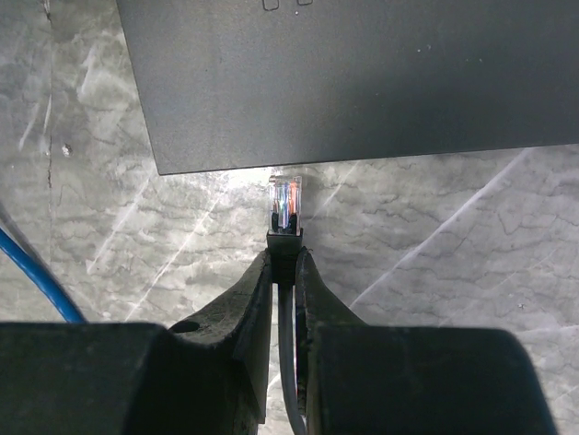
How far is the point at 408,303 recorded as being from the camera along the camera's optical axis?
0.15 meters

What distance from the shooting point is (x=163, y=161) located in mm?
147

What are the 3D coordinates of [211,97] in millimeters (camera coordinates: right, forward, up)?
(-29, 134, 45)

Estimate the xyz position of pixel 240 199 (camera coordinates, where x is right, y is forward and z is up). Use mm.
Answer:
(-20, 150, 7)

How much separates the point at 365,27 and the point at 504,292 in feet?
0.38

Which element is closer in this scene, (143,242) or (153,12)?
(153,12)

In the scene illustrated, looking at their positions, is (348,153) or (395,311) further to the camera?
(395,311)

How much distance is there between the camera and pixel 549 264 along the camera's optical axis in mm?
136

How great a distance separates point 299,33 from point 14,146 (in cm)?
13.4

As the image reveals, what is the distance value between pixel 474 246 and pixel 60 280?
0.20 m

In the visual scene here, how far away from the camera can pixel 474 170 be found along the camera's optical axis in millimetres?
129

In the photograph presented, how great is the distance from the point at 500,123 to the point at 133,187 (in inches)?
5.70

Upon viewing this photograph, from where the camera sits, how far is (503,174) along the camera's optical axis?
128 millimetres

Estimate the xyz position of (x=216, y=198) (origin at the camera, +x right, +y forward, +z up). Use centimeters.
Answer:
(-3.0, 15.2, 0.8)

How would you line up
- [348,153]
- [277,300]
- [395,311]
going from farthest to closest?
[395,311] → [348,153] → [277,300]

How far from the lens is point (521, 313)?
0.15m

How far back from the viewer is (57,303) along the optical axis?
0.18 meters

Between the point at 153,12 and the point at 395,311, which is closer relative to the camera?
the point at 153,12

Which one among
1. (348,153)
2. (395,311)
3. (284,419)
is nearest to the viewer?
(348,153)

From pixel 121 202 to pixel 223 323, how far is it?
0.11 m

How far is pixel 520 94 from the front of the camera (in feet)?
0.38

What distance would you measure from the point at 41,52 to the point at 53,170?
0.05 m

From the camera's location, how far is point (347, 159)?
0.13 m
